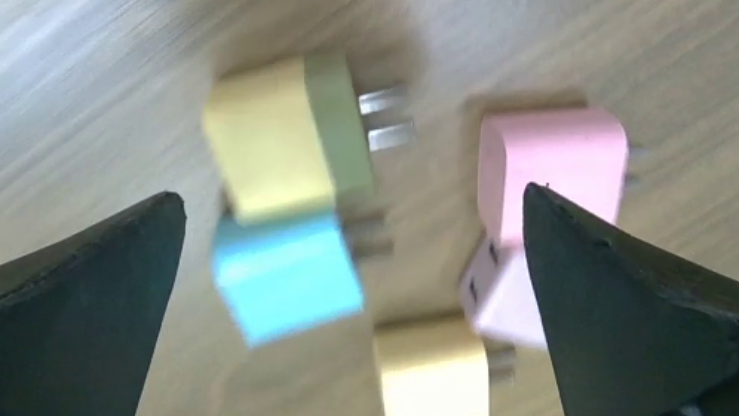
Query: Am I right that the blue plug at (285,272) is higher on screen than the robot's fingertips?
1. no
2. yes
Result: 1
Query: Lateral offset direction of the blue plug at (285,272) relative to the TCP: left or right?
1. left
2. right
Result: 1
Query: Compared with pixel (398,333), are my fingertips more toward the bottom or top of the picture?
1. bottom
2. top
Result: 2
